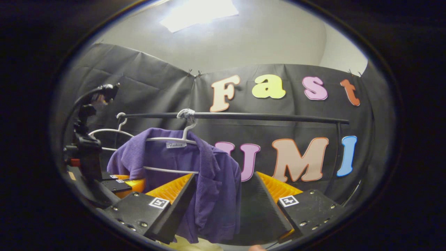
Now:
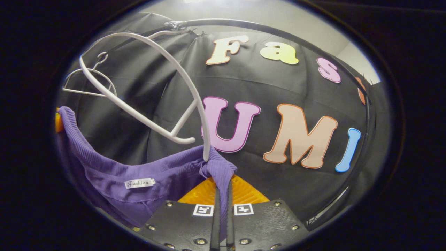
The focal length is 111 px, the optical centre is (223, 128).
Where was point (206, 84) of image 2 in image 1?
[214, 131]
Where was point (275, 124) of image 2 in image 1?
[273, 156]
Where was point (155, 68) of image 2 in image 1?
[168, 119]
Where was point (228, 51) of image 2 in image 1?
[225, 96]
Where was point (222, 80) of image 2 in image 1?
[226, 126]
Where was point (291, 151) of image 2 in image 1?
[290, 172]
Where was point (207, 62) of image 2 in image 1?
[210, 109]
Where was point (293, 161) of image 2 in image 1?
[294, 179]
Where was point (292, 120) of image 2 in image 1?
[285, 150]
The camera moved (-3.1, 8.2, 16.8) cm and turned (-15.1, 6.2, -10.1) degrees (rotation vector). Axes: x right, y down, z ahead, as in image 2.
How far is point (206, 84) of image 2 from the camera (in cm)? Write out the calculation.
In image 1: (214, 131)
Lens distortion: too large to triangulate
Depth by eye ≈ 56.1 cm
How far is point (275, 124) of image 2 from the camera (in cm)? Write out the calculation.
In image 1: (273, 156)
Lens distortion: too large to triangulate
Depth by eye ≈ 43.3 cm
